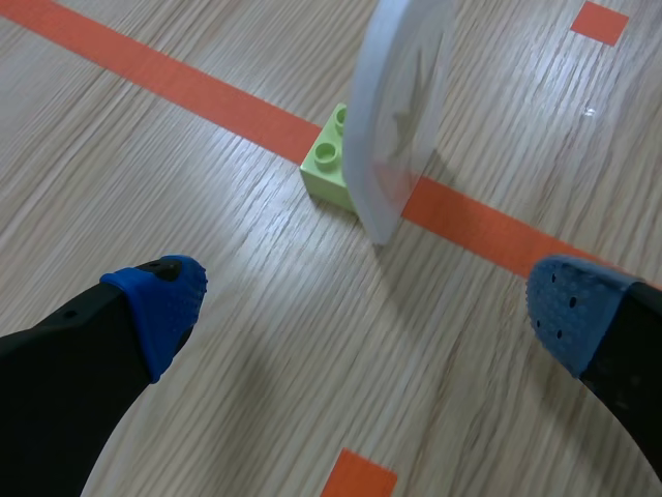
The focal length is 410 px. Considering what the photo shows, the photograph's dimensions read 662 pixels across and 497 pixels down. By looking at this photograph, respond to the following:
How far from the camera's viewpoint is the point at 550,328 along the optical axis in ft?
0.330

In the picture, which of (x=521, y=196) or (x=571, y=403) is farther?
(x=521, y=196)

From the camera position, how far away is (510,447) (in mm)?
139

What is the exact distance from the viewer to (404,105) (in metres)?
0.106

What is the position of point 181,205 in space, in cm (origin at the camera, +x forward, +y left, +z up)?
(17.8, 6.7, 2.2)

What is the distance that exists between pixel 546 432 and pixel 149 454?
0.144m

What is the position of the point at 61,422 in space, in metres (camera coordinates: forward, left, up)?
(0.069, 0.047, -0.029)

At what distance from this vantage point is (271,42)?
197 millimetres

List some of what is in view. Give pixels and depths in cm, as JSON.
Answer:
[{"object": "small green brick", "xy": [329, 162], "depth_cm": 15.0}]

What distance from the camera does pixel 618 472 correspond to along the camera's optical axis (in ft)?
0.438

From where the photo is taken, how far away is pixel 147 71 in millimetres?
200

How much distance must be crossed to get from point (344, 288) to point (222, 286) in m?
0.050

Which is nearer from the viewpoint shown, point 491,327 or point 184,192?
point 491,327

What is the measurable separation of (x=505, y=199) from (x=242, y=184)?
0.110m

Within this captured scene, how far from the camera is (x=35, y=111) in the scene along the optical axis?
0.659ft

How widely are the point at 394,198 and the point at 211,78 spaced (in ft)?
0.385

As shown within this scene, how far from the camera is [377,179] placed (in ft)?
0.363

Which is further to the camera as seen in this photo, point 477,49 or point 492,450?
point 477,49
